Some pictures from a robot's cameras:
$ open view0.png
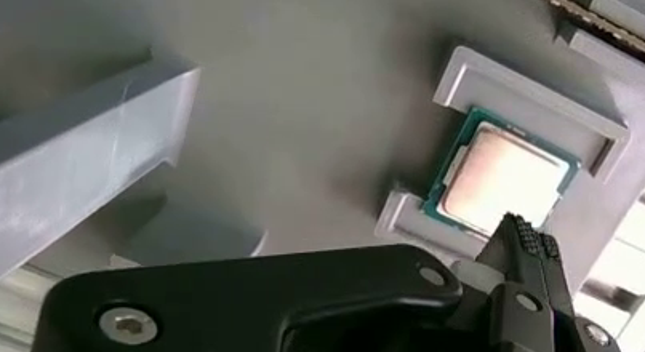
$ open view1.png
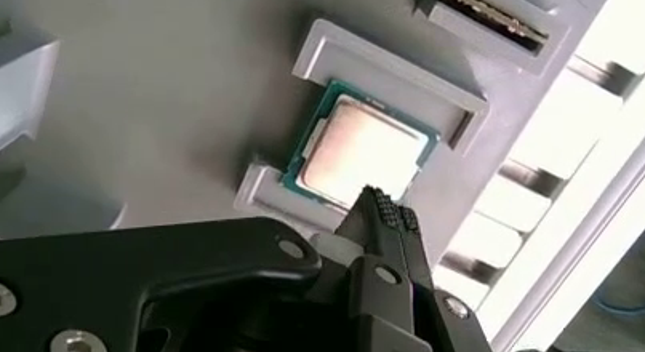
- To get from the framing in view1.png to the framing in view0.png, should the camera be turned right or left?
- left
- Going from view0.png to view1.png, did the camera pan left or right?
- right
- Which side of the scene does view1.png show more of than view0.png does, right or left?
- right
